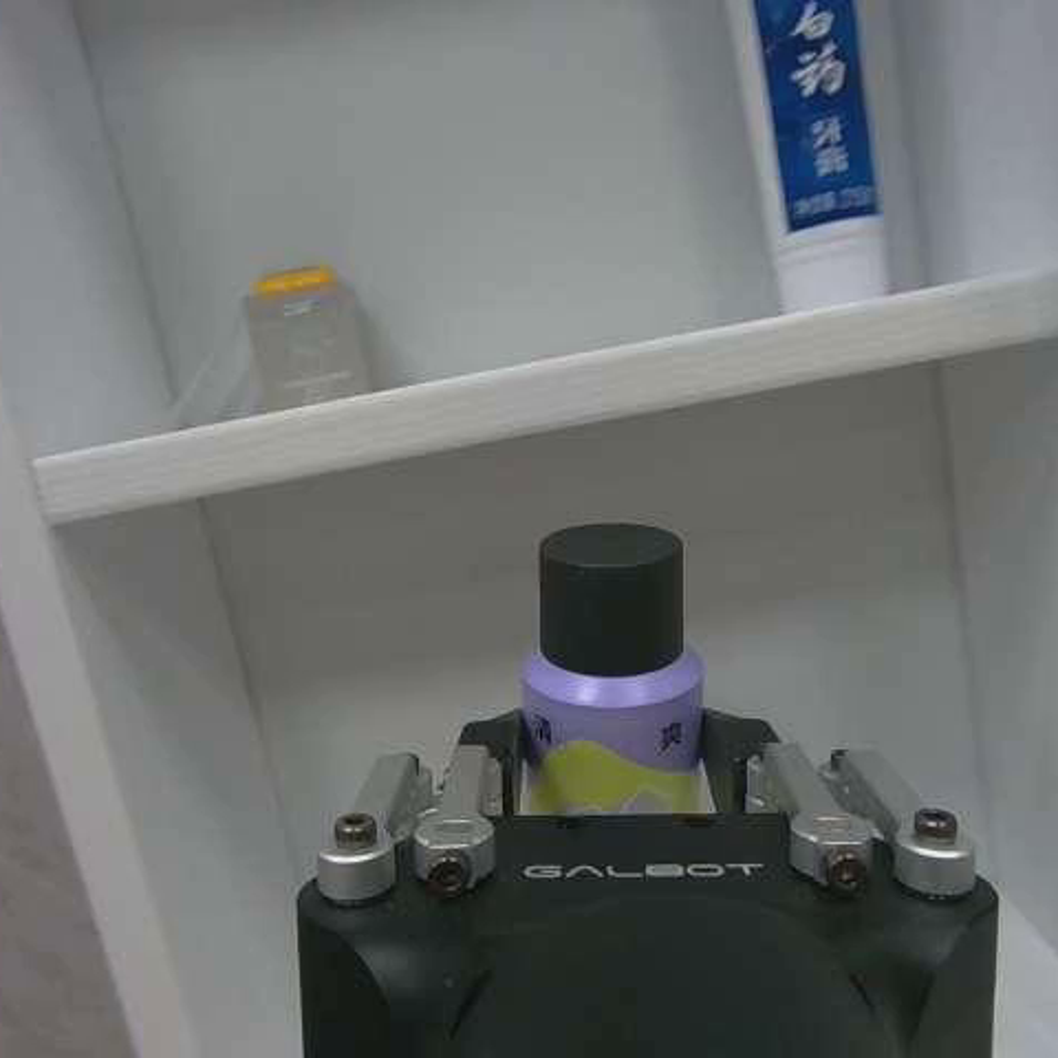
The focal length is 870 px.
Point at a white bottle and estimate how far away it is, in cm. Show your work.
Location: (799, 45)
Endpoints: (756, 156), (872, 142)
Span in the image = √((872 − 756)² + (156 − 142)²) = 117 px
Real span ≈ 3.2 cm
Distance = focal length × real span / span in the image = 870 × 3.2 / 117 = 23.8 cm
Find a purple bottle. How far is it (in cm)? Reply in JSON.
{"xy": [613, 682], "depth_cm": 19.6}
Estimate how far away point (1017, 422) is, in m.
0.251
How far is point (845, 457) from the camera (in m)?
0.309
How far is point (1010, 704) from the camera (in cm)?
29.4
